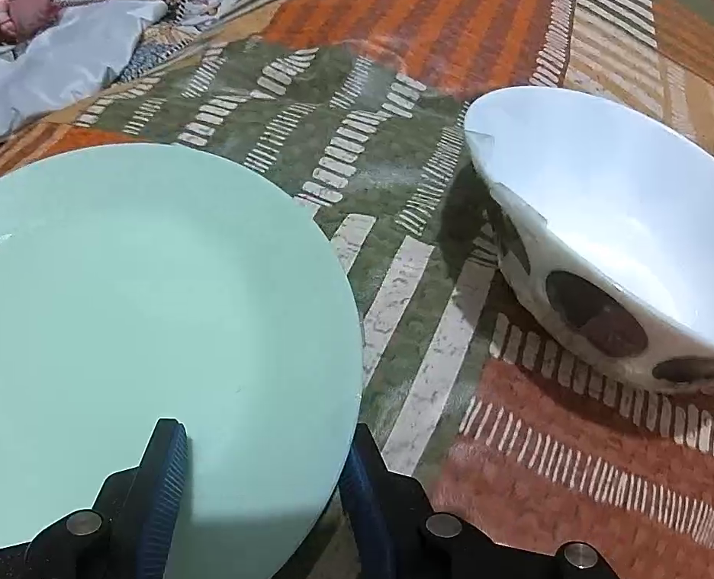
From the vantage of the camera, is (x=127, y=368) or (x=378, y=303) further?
(x=378, y=303)

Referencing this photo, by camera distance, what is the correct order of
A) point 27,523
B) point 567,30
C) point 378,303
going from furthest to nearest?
point 567,30 → point 378,303 → point 27,523

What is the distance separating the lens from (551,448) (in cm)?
12.4

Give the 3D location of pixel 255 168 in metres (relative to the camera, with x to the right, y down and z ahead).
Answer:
(-0.040, -0.049, 0.184)

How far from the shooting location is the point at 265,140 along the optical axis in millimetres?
193

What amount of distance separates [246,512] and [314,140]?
150 mm

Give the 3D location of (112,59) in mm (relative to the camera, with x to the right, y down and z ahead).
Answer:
(-298, -308, 499)

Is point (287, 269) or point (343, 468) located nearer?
point (343, 468)

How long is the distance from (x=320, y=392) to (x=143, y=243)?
0.087 metres

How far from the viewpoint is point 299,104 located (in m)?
0.210

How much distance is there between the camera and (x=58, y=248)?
0.153 m

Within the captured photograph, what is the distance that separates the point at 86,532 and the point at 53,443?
6.8 cm

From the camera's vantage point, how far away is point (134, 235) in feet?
0.518

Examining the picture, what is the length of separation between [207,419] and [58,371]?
0.055 metres

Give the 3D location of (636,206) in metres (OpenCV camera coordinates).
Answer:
(0.124, -0.037, 0.178)

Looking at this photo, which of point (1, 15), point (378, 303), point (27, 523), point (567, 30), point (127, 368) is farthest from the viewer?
point (1, 15)

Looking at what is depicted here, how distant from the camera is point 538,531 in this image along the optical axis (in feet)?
0.360

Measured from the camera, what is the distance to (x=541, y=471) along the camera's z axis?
0.120 metres

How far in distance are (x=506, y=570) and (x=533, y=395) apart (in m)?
0.070

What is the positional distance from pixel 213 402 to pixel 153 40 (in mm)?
626

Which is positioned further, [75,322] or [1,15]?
[1,15]

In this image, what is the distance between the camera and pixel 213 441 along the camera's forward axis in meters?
0.119

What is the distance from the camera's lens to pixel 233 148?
189 millimetres
